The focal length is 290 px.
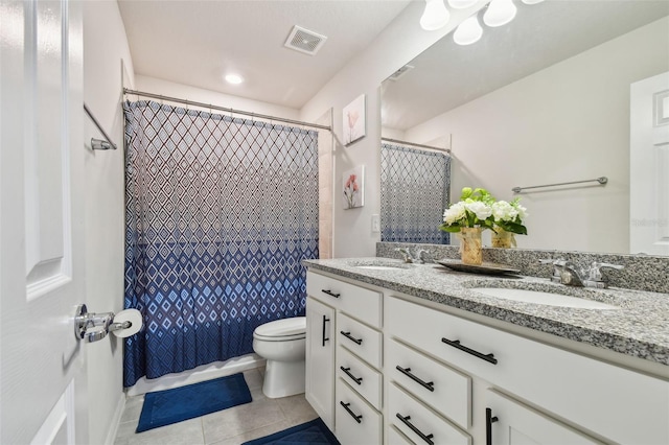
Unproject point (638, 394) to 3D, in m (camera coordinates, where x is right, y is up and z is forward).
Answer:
(0.48, -0.27, 0.46)

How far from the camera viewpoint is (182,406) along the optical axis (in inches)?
68.2

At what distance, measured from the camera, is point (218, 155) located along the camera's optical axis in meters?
2.09

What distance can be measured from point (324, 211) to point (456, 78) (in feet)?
4.79

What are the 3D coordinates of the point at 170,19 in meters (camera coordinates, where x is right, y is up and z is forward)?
(-1.02, 1.27, 1.81)

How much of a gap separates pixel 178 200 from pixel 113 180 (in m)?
0.42

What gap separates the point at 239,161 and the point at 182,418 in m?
1.65

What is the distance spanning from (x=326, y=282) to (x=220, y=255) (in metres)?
1.01

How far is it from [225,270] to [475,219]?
1.67m

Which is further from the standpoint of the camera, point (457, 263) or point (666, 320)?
point (457, 263)

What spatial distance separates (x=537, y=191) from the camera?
1152 mm

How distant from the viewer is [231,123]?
84.0 inches

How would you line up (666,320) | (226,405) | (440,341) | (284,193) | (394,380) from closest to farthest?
(666,320) → (440,341) → (394,380) → (226,405) → (284,193)

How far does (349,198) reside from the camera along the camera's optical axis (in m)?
2.22

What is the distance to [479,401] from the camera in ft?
2.30

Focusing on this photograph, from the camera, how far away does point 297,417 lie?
5.39 ft

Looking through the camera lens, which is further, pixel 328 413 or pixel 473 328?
pixel 328 413

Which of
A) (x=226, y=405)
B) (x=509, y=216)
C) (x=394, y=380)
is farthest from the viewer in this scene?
(x=226, y=405)

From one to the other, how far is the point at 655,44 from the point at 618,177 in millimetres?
394

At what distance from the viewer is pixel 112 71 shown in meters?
1.58

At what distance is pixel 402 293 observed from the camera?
96cm

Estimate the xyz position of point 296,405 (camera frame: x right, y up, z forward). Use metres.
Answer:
(-0.23, -1.11, 1.75)
